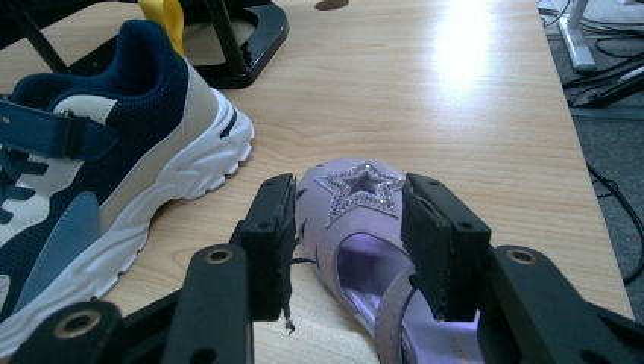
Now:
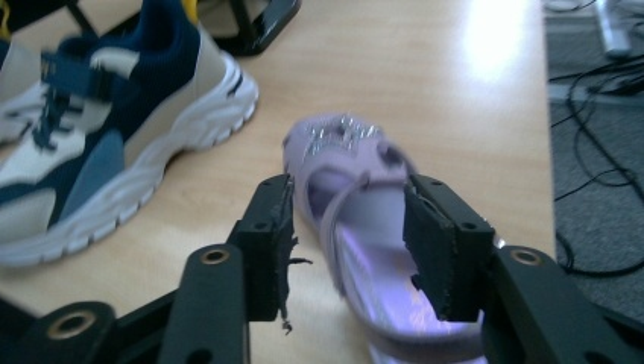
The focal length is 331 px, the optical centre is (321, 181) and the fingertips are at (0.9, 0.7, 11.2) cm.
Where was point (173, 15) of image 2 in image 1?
[157, 47]
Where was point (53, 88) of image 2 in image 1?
[7, 144]
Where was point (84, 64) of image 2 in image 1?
[47, 111]
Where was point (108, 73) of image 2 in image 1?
[78, 120]
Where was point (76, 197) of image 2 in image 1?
[38, 278]
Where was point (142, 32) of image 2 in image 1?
[118, 68]
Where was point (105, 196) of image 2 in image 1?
[75, 270]
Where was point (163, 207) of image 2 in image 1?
[149, 276]
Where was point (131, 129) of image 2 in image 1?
[108, 187]
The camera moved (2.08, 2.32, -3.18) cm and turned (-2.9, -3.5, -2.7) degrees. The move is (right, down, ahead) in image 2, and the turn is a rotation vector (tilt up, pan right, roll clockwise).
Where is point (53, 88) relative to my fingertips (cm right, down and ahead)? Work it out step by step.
In image 1: (7, 144)
Lens distortion: small
Corrected for the turn = (7, 144) rotated by (2.9, 3.5, 2.7) degrees = (43, 116)
Shift in y = 116 - 88 = 28 px
Pixels from centre = 116 - 181 = -65 px
Depth = (focal length * move down - pixels from centre * move ahead) / shift = (331 * 2.32 - (-65) * (-3.18)) / 28 = (767.92 - 206.7) / 28 = 561.22 / 28 = 20.0 cm
Right of the camera = (x - centre x) * depth / focal length = (53 - 321) * 20.0 / 331 = -16.2 cm
Down from the camera = (y - centre y) * depth / focal length = (88 - 181) * 20.0 / 331 = -5.6 cm
From the fingertips = (right, down, depth) - fingertips = (-16.2, -5.6, 20.0) - (0.9, 0.7, 11.2) = (-17.1, -6.3, 8.8) cm
Between the fingers? no
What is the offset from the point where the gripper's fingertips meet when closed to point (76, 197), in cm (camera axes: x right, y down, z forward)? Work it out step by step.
In image 1: (38, 278)
Lens distortion: small
Corrected for the turn = (38, 278) rotated by (2.9, 3.5, 2.7) degrees = (71, 244)
Shift in y = 244 - 197 = 47 px
Pixels from centre = 244 - 181 = 63 px
Depth = (focal length * move down - pixels from centre * move ahead) / shift = (331 * 2.32 - 63 * (-3.18)) / 47 = (767.92 - (-200.34)) / 47 = 968.26 / 47 = 20.6 cm
Right of the camera ~ -15.4 cm
Down from the camera ~ 1.0 cm
From the fingertips = (right, down, depth) - fingertips = (-15.4, 1.0, 20.6) - (0.9, 0.7, 11.2) = (-16.3, 0.3, 9.4) cm
Between the fingers? no
